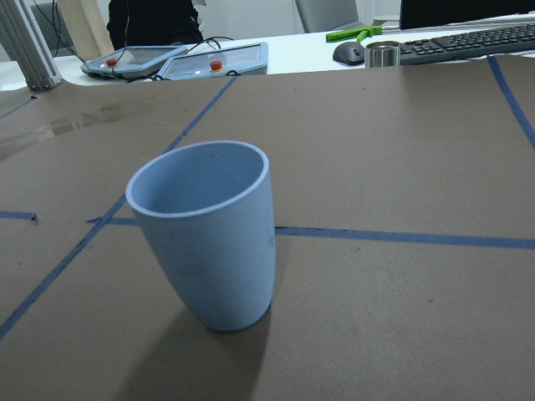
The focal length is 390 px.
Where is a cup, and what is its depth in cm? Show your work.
Location: (199, 200)
Edge pixels: (194, 144), (210, 328)
Size in the image = sqrt((210 - 194)^2 + (328 - 144)^2) = 185 px
Real size: about 12.0 cm
Depth = focal length * real size / size in the image = 390 * 12.0 / 185 = 25.3 cm
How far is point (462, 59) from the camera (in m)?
0.875
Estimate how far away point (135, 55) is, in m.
1.224
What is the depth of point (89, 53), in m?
1.405
